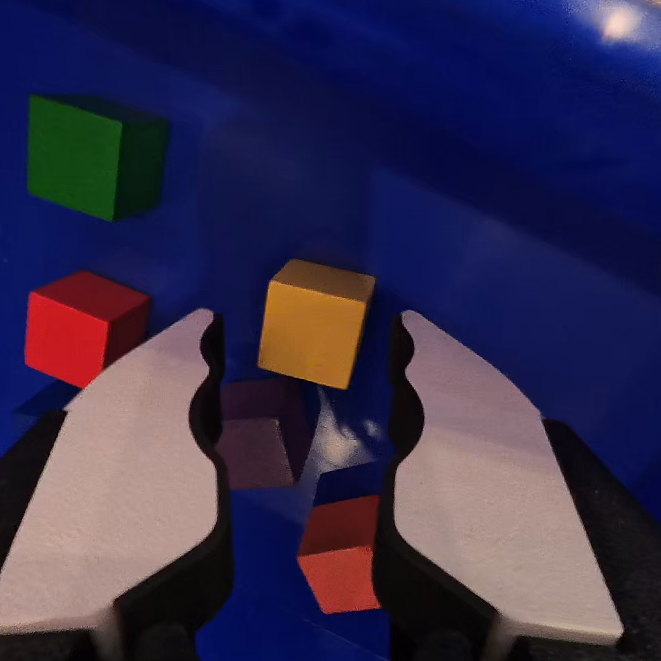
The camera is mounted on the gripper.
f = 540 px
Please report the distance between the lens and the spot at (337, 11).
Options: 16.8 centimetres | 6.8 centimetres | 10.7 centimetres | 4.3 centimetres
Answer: 6.8 centimetres
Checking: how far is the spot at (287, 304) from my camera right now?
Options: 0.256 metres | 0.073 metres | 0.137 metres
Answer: 0.137 metres
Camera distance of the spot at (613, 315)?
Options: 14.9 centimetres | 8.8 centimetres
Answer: 14.9 centimetres
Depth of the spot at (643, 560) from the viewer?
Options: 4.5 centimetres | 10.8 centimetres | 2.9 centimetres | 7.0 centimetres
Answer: 7.0 centimetres
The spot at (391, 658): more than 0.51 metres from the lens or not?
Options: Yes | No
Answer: No
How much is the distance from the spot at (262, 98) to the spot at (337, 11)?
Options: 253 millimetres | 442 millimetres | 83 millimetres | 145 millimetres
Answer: 83 millimetres
